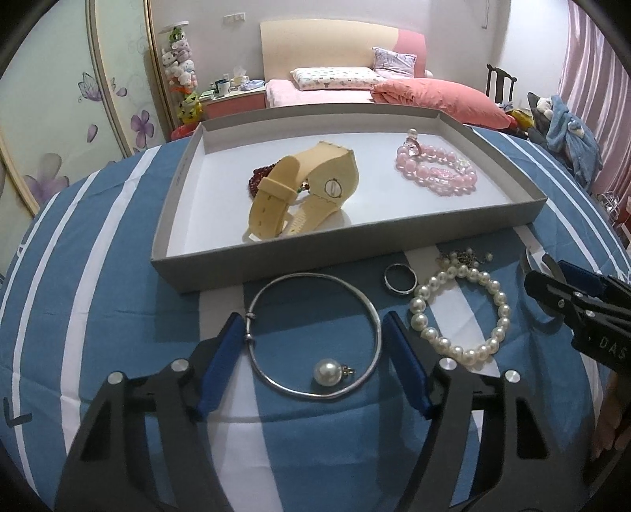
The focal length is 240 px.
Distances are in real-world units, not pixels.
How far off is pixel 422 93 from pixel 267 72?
51.09 inches

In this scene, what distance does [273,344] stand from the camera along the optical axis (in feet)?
0.378

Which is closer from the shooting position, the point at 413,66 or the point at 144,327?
the point at 144,327

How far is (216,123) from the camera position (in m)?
0.230

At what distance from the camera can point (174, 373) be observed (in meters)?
0.064

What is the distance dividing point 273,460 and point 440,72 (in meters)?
2.857

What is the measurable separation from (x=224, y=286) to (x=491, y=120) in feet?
4.805

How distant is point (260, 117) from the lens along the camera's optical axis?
0.787 feet

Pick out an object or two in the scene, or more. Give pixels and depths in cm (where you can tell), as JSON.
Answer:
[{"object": "cream watch", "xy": [303, 193]}, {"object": "dark red bead bracelet", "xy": [258, 177]}, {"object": "grey cardboard tray", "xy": [355, 252], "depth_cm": 13.6}]

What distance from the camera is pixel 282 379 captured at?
10.4cm

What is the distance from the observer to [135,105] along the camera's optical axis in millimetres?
1012

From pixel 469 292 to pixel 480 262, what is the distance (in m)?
0.031

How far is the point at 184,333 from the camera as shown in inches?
4.59

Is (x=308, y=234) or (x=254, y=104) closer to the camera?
(x=308, y=234)

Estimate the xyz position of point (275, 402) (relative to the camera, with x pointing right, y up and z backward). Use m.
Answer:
(-0.018, -0.068, -0.097)

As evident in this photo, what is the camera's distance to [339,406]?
0.096 meters

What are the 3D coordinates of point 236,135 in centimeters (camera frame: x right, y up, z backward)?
(-9.0, 13.9, -24.2)

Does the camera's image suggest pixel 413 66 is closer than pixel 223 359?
No
